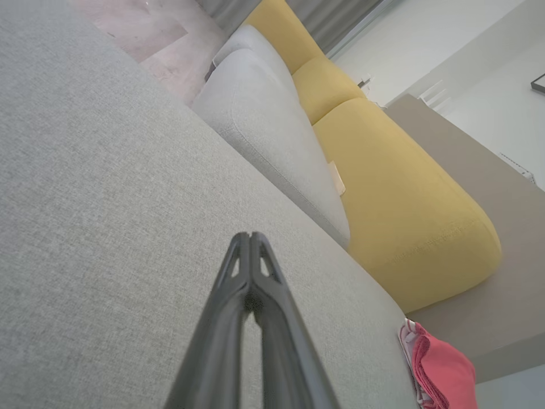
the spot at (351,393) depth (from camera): 0.286 m
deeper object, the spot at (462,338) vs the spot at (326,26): The spot at (326,26)
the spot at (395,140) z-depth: 1.176 m
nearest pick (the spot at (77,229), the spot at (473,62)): The spot at (77,229)
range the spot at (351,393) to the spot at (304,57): 2.850 m
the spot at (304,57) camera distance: 2.656 m
